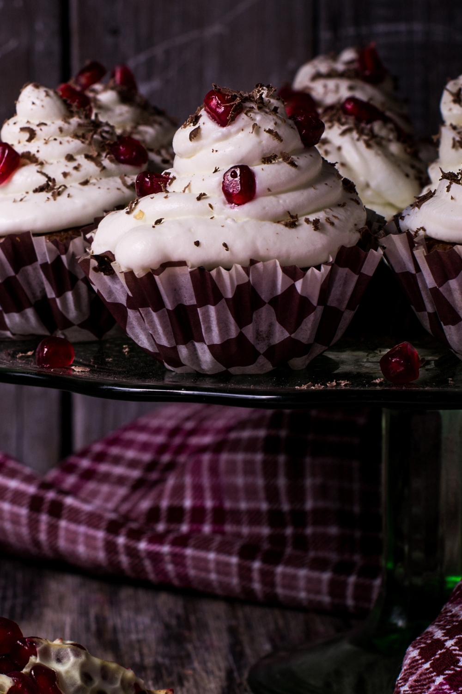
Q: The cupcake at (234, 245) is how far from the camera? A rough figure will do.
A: 0.29 m
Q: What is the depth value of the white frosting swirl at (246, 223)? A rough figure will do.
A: 0.29 m
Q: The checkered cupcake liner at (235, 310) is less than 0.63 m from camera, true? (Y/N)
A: Y
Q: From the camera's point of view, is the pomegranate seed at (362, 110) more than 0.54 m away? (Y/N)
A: N
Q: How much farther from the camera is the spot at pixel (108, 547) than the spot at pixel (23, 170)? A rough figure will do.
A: 0.09 m
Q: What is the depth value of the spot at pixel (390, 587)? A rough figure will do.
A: 0.36 m
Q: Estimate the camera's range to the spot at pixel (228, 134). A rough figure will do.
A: 0.30 m
